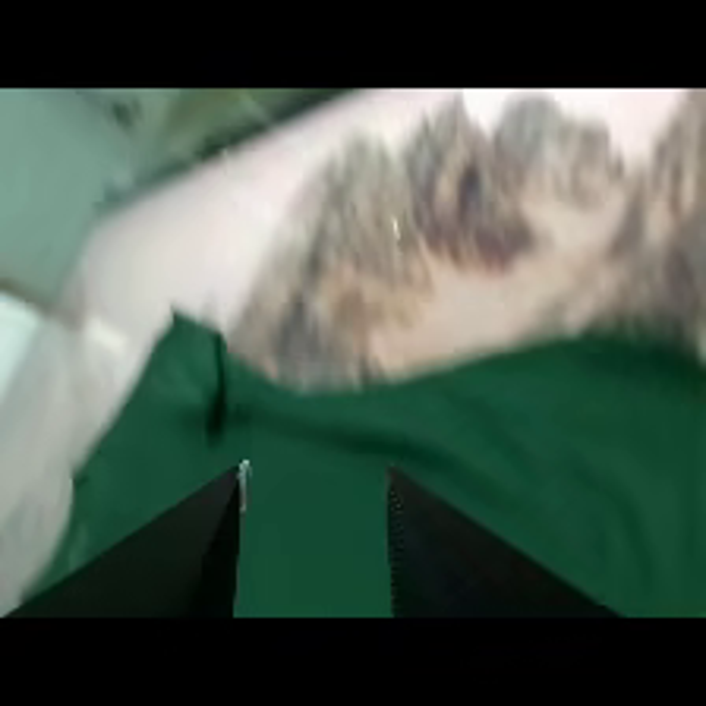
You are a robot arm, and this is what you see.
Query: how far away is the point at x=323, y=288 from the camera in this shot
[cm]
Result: approx. 68.4 centimeters
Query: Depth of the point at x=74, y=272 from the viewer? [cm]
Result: approx. 122.6 centimeters
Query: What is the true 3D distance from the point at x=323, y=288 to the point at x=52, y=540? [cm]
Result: approx. 43.5 centimeters
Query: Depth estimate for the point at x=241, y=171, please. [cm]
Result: approx. 93.2 centimeters
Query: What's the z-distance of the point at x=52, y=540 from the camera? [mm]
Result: approx. 832 millimeters
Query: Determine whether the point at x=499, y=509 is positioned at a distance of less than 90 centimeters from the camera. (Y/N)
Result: Y
